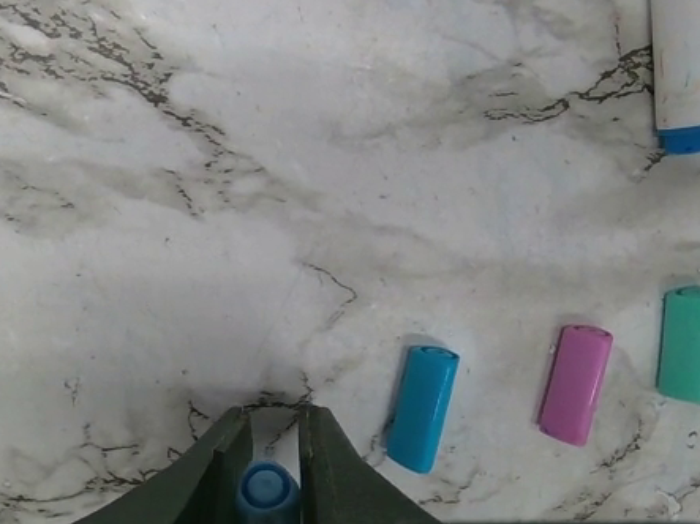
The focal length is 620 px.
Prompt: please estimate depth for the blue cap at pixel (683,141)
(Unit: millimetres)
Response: roughly 146 millimetres

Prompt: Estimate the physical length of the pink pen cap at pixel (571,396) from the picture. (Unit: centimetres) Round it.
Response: roughly 3 centimetres

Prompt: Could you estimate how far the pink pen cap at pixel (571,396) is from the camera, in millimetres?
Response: roughly 163 millimetres

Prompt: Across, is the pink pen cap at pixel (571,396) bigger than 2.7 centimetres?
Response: no

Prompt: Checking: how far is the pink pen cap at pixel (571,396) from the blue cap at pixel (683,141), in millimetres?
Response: roughly 68 millimetres

